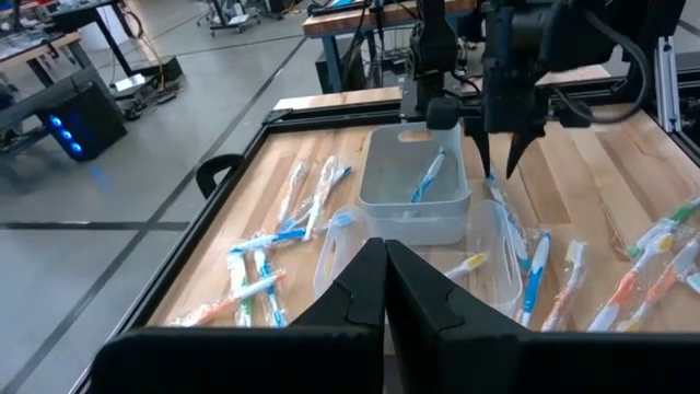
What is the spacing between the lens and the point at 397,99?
865 millimetres

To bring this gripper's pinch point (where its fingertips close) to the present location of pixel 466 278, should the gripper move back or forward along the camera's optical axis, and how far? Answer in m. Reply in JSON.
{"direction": "forward", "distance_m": 0.333}

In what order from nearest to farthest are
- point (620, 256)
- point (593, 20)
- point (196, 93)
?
point (593, 20) → point (620, 256) → point (196, 93)

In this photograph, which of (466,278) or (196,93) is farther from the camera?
(196,93)

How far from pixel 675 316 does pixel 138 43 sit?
6440mm

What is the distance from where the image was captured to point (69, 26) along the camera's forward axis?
11.359 feet

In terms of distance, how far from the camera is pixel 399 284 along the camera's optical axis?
81mm

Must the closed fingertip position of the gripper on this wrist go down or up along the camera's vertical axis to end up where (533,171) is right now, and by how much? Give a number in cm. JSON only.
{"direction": "up", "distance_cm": 6.6}

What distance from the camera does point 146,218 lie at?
234.6 centimetres

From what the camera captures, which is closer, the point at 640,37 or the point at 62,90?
the point at 640,37

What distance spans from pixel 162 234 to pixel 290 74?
2434mm

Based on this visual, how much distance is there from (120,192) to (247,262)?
2.716 metres

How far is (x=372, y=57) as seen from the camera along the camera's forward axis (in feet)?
9.488

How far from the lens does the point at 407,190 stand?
0.594 meters

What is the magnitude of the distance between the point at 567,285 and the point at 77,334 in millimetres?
2077

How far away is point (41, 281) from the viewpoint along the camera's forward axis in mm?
2026

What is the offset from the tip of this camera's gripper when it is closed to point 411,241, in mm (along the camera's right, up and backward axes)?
(72, -38, -379)

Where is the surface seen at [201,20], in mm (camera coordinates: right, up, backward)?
(-2713, 3234, -6327)

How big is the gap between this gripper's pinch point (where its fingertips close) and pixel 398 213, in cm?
34.9

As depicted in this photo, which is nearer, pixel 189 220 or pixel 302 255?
pixel 302 255

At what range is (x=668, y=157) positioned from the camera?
1.778 feet

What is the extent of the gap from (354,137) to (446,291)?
28.75 inches

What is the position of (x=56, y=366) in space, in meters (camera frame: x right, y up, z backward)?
(-1.300, -0.729, -1.539)

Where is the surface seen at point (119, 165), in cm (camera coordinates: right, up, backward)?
(-204.2, 29.9, -308.3)

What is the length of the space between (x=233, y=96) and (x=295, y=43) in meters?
1.606

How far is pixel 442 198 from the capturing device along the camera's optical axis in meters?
0.557

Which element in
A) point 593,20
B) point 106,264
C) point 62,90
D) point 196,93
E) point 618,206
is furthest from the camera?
point 196,93
